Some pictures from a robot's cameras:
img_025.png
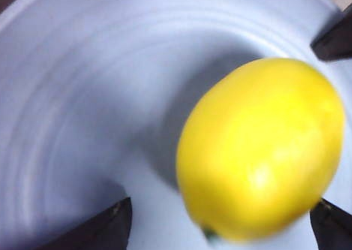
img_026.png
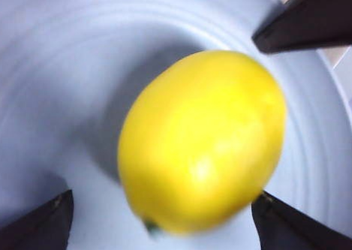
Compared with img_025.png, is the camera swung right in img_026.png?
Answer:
yes
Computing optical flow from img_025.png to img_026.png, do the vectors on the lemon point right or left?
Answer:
left
